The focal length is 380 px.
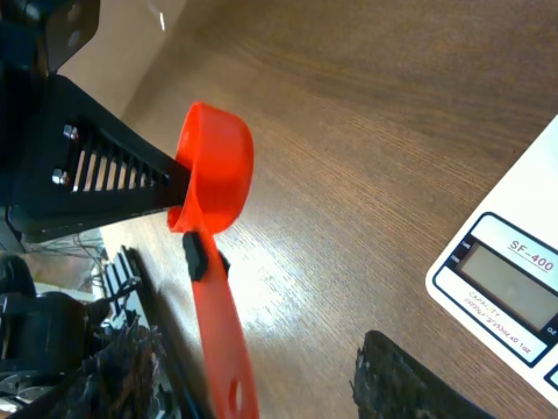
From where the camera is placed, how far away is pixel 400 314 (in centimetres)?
26.6

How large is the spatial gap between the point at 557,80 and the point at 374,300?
0.188 meters

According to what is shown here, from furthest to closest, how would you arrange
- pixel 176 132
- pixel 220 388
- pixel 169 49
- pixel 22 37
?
1. pixel 169 49
2. pixel 176 132
3. pixel 22 37
4. pixel 220 388

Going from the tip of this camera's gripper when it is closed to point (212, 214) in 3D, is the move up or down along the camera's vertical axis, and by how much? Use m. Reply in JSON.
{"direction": "up", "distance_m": 0.033}

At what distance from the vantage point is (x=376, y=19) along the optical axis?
1.243 feet

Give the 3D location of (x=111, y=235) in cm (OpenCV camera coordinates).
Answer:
(-29.2, 4.5, 64.0)

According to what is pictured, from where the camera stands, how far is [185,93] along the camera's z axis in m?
0.620

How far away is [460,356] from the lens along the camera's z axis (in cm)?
23.4

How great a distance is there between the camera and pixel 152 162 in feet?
0.582

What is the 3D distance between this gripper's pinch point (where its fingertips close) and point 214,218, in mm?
74

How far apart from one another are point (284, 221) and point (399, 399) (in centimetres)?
30.1

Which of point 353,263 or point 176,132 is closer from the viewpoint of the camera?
point 353,263

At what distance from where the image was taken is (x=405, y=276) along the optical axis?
0.273 metres

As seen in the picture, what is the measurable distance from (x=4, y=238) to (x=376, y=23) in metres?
0.366

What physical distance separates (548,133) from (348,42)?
0.232m

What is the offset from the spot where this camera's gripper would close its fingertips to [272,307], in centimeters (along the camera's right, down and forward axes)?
(-0.1, 5.5, 25.1)

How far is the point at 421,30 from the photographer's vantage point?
336mm

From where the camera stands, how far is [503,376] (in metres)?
0.217

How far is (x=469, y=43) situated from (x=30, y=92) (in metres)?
0.304

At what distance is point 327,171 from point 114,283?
35.8 centimetres

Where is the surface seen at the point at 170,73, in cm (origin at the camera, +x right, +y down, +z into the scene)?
(-20.5, -25.5, 69.7)

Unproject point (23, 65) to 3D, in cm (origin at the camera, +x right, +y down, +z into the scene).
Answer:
(-9.1, -5.1, 12.8)

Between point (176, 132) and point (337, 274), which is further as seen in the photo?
point (176, 132)

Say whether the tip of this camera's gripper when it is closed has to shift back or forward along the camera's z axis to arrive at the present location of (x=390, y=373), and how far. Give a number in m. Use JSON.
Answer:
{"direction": "back", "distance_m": 0.020}

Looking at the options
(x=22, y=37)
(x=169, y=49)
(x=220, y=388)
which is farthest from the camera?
(x=169, y=49)

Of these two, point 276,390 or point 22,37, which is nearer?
point 22,37

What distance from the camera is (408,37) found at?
34.2 cm
